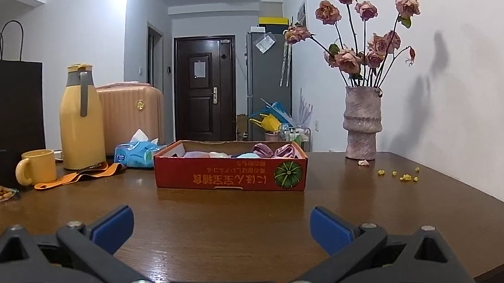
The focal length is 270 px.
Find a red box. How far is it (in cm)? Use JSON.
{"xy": [176, 171], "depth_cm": 56.8}
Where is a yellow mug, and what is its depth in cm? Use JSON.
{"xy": [35, 168], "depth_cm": 55.0}
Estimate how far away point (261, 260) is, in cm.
30.5
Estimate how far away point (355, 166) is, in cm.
72.4
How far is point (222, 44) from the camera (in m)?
4.875
